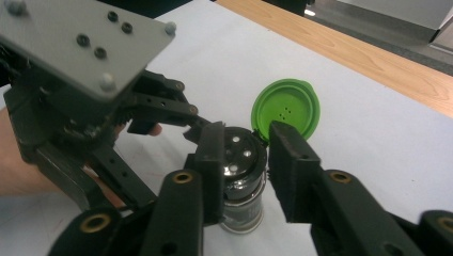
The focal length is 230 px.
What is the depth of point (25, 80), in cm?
11.8
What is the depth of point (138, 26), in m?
0.107
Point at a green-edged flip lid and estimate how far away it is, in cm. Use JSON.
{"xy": [286, 102], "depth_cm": 13.5}
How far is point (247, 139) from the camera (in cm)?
11.8
